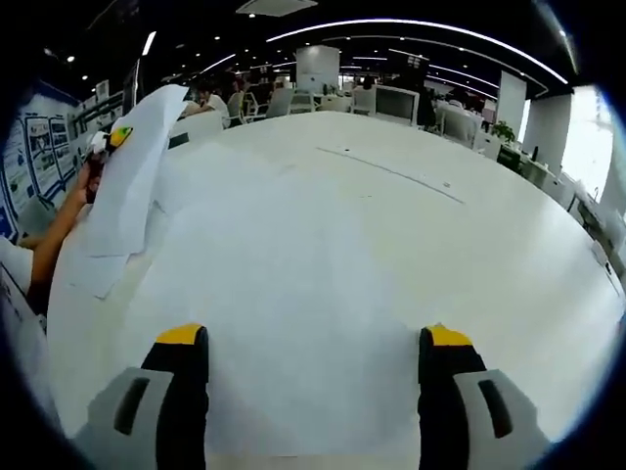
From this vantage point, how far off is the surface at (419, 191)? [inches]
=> approx. 10.2 in
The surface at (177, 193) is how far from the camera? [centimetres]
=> approx. 26.2 cm
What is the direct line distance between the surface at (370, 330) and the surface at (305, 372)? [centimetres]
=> approx. 4.8 cm
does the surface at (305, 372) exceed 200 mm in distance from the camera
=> no
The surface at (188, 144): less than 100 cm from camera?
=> yes
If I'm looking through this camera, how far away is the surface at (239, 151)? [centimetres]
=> approx. 39.7 cm
